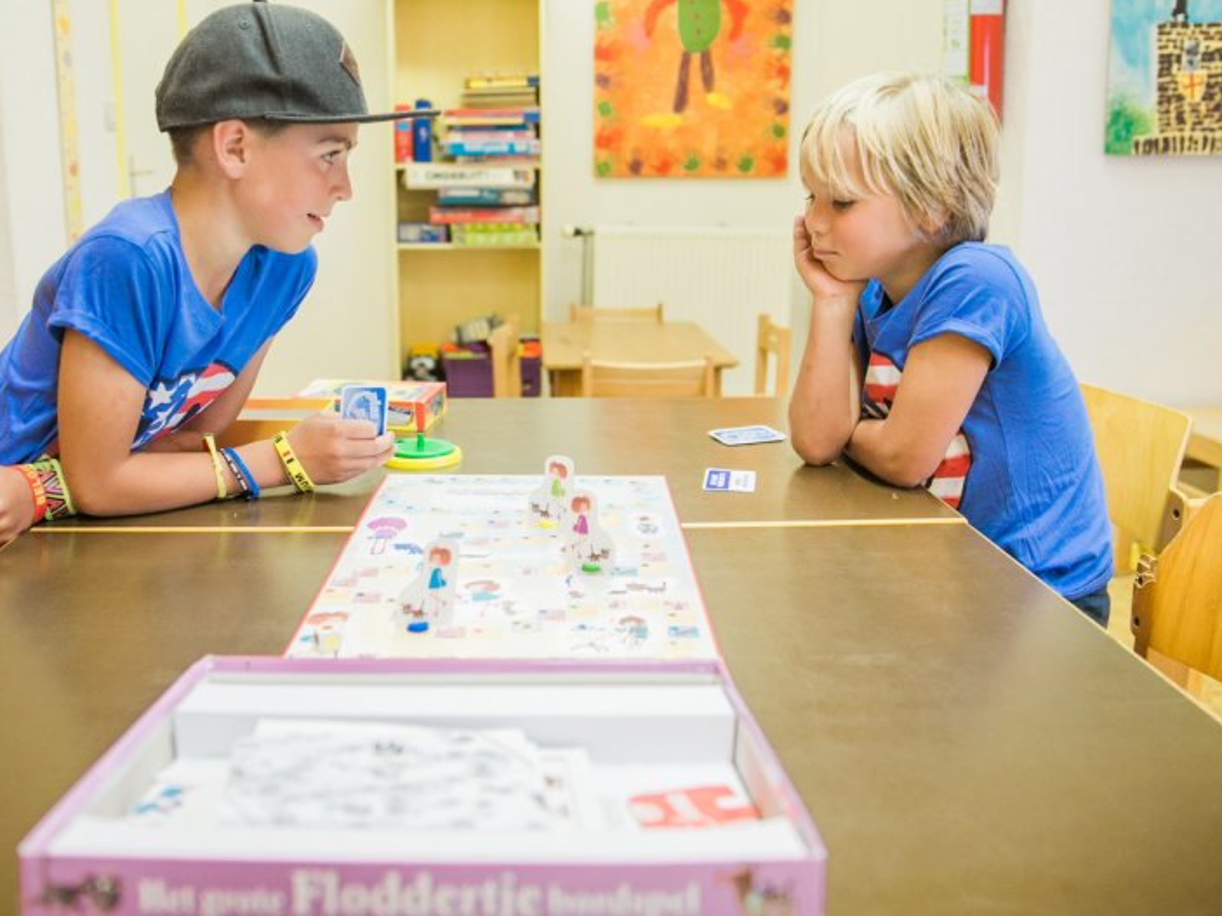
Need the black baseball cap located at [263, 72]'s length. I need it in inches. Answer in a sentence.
At its longest, the black baseball cap located at [263, 72] measures roughly 12.1 inches.
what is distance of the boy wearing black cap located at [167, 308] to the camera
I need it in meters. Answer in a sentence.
The distance from the camera to the boy wearing black cap located at [167, 308] is 1.515 meters.
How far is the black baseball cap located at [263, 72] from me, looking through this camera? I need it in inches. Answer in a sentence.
The range from the camera to the black baseball cap located at [263, 72] is 59.7 inches.
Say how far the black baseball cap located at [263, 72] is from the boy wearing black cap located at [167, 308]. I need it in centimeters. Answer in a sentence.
distance from the black baseball cap located at [263, 72] to the boy wearing black cap located at [167, 308] is roughly 28.3 centimeters
